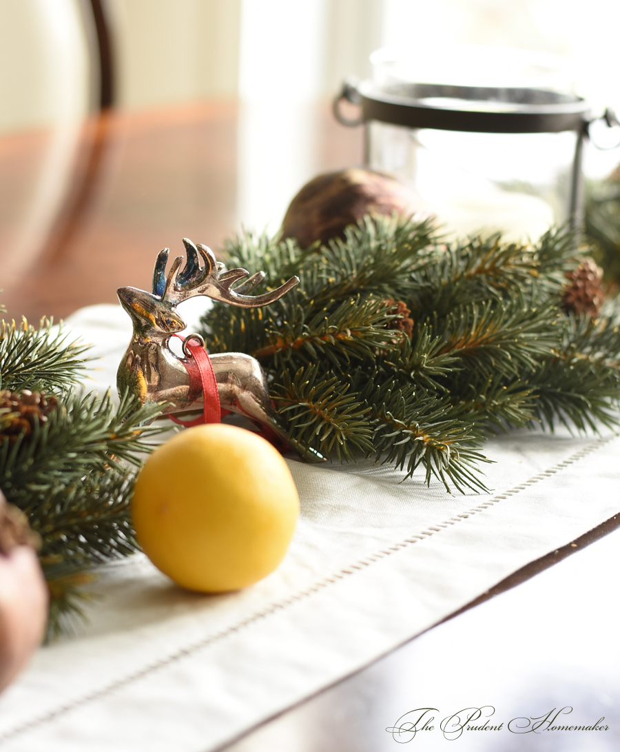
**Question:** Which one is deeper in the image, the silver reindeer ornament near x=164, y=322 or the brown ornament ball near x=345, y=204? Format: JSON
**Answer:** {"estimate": "brown ornament ball"}

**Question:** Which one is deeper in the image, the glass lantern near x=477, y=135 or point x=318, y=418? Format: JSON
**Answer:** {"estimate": "glass lantern near x=477, y=135"}

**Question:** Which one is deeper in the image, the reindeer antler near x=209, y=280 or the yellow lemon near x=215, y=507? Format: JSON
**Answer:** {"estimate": "reindeer antler"}

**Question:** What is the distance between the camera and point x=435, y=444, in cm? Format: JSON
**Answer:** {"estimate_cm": 54.7}

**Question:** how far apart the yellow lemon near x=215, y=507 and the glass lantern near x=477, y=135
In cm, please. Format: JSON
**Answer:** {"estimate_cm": 39.6}

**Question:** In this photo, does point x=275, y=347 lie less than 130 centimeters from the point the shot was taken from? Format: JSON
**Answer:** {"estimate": true}

